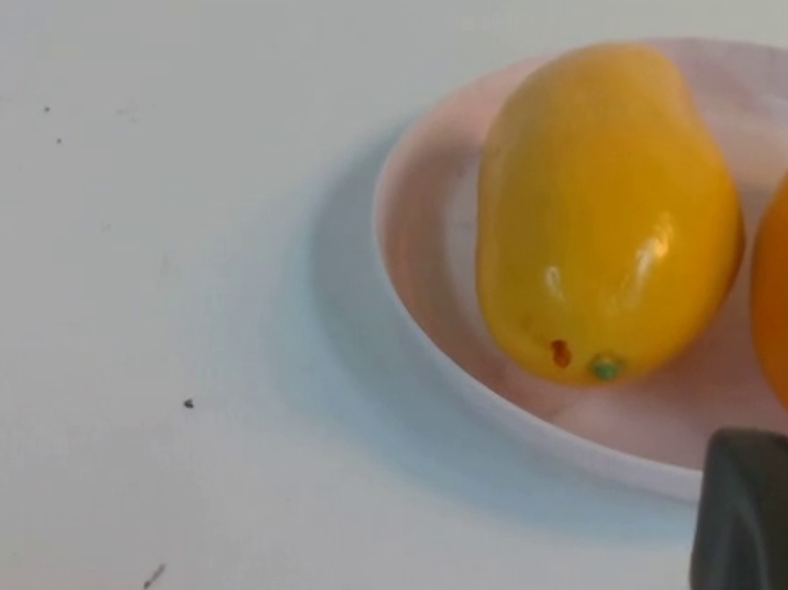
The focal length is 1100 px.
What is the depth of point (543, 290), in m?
0.246
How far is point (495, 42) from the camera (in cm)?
41.5
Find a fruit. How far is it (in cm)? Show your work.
Pixel: (610, 208)
Endpoints: (479, 214), (739, 214)
Size in pixels = 739 − 479 = 260 px
Physical size ≈ 6.1 cm
Distance = focal length × physical size / size in pixels = 1100 × 6.1 / 260 = 25.8 cm
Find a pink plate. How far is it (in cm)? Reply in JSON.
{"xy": [641, 432], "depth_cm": 27.1}
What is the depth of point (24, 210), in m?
0.352
